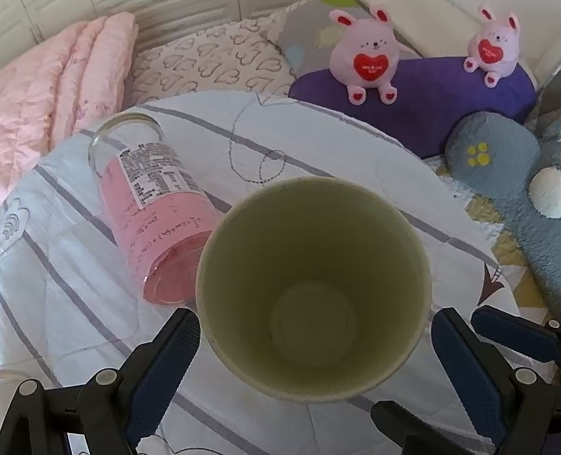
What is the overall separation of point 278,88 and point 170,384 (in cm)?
97.9

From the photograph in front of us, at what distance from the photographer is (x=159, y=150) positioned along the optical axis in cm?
19.1

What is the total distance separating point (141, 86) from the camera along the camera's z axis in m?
1.023

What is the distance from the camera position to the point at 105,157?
187 mm

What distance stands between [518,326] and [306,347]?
0.123m

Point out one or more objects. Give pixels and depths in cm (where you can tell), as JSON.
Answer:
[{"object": "pink glass", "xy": [153, 206]}, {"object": "pale green cup", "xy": [314, 292], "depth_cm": 19.1}]

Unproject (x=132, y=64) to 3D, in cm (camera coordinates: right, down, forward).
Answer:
(-66.2, -69.9, 111.9)

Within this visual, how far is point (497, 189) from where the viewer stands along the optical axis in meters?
0.516

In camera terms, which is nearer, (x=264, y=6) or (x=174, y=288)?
(x=174, y=288)

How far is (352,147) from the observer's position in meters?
0.248

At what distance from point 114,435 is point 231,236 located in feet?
0.260

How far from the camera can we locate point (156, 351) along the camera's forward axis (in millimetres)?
86

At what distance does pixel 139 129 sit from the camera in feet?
0.655

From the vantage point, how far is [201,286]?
101mm

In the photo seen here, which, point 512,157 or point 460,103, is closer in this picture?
point 512,157

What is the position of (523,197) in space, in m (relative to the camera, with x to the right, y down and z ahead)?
(0.467, -0.059, 0.472)

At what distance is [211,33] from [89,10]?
2.711 ft

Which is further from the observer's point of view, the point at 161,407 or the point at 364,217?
the point at 364,217
